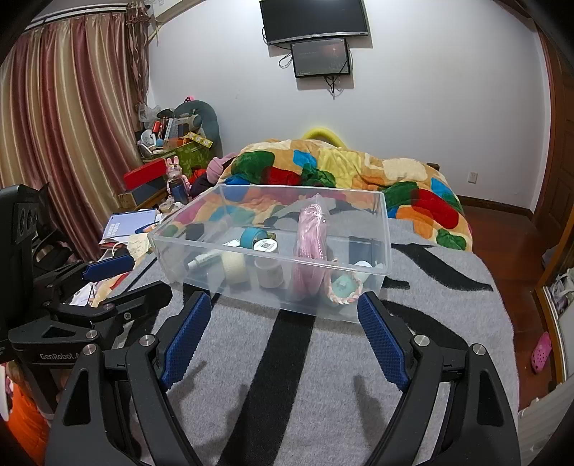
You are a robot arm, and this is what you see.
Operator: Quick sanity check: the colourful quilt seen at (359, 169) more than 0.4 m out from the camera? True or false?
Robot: true
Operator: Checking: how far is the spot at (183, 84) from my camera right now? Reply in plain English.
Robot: The spot at (183, 84) sits 1.54 m from the camera.
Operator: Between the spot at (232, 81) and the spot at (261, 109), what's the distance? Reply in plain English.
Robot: As the crow flies, the spot at (232, 81) to the spot at (261, 109) is 0.37 m.
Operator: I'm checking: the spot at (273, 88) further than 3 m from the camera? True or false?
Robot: false
